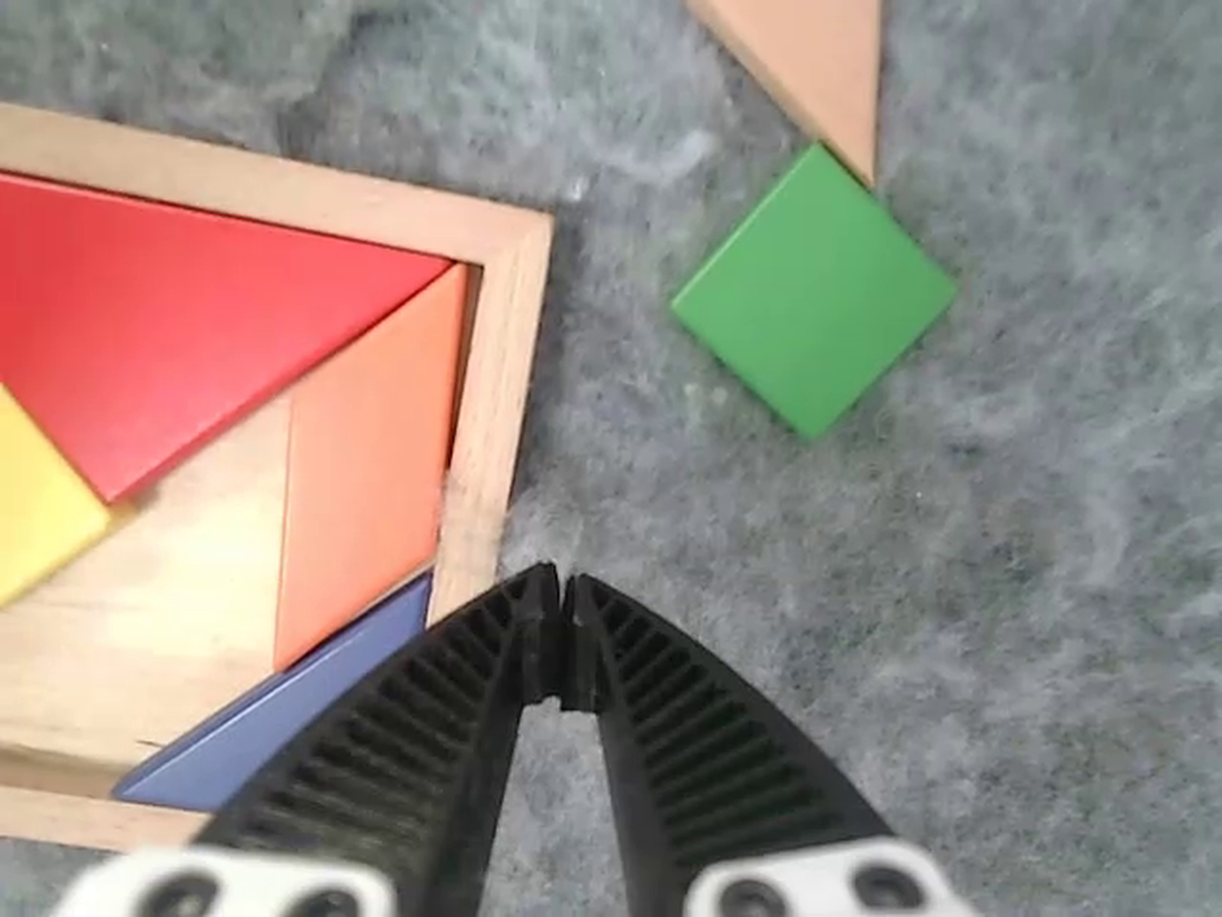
(1) How much jaw opening does the green square require (mm)? Format: JSON
Solution: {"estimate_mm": 36}
(2) What distance separates the tan triangle from the camera (mm)? Format: JSON
Solution: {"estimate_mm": 138}
